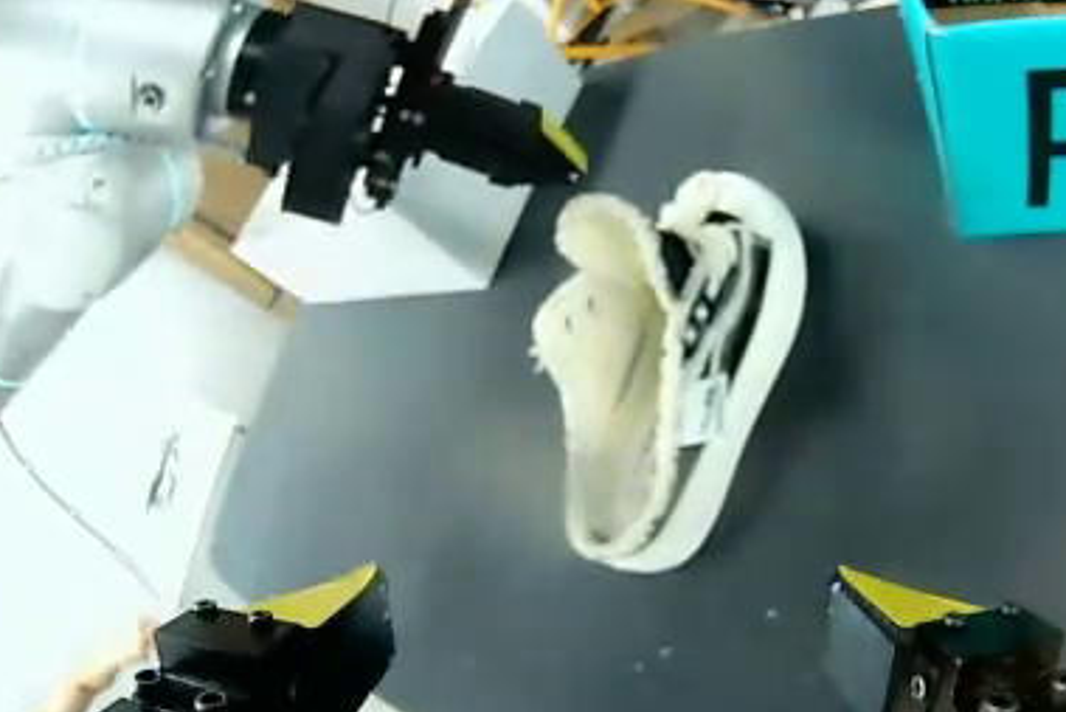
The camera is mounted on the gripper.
If the shoe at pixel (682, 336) and the white shoebox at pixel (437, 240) were lined up directly in front of the lens without changing how far each is from it, which would stay fully visible, the white shoebox or the shoe?

the shoe

If every pixel's x is replaced by image width minus x, does the white shoebox then sit to the left or right of the shoe?

right

After rotating the image 180 degrees, does the shoe appear to the left of the white shoebox?

yes

If someone denied that the shoe is nearer the camera than the white shoebox, would they be right or wrong?

wrong

